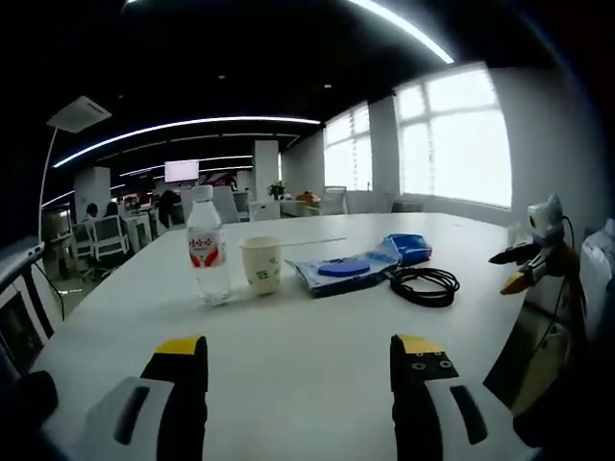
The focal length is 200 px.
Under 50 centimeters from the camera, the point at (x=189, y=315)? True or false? true
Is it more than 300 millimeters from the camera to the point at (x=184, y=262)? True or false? true
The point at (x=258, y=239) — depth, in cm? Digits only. 34.4
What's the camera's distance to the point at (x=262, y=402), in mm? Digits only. 131
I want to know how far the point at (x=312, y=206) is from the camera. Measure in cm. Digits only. 327.2
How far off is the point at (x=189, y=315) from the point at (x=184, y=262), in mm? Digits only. 279
